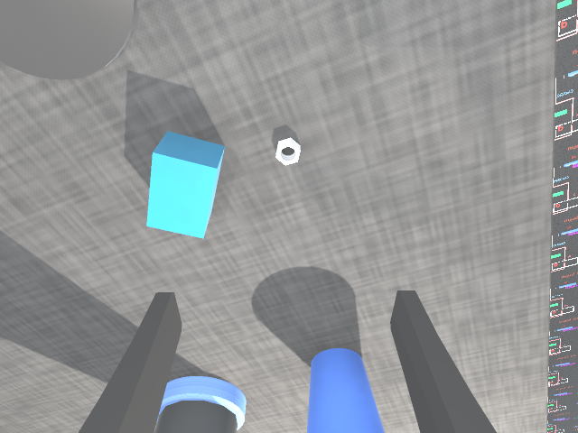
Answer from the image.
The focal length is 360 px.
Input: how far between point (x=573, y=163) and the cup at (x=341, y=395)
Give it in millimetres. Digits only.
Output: 969
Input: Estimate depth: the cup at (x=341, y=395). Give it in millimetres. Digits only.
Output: 286
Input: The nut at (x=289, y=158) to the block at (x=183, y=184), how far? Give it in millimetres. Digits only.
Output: 62
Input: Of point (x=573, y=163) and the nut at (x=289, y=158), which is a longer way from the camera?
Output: point (x=573, y=163)
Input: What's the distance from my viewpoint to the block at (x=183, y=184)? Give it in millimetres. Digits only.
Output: 195
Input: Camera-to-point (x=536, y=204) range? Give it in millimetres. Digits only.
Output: 236
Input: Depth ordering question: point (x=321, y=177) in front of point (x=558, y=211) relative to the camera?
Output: yep
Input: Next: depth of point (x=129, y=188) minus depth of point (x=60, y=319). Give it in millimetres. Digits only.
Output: -74
